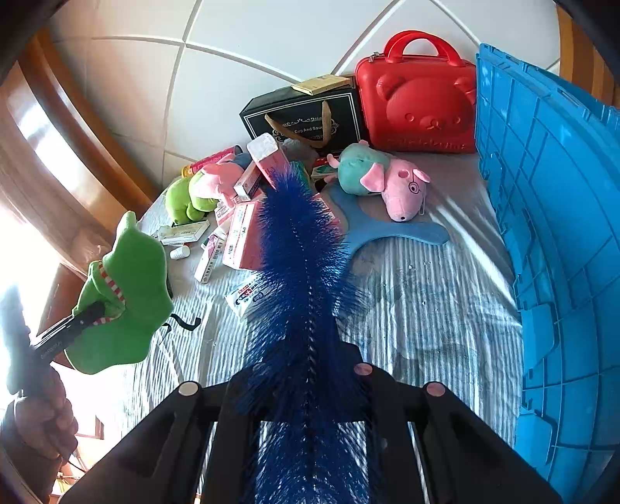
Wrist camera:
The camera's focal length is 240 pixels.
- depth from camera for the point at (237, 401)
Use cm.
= 6.3
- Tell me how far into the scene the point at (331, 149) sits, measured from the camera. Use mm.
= 547
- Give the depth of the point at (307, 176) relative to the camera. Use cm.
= 51.0
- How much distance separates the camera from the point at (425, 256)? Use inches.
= 14.4
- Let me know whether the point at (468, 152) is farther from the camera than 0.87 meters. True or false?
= false
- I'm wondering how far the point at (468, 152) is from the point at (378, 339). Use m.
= 0.485
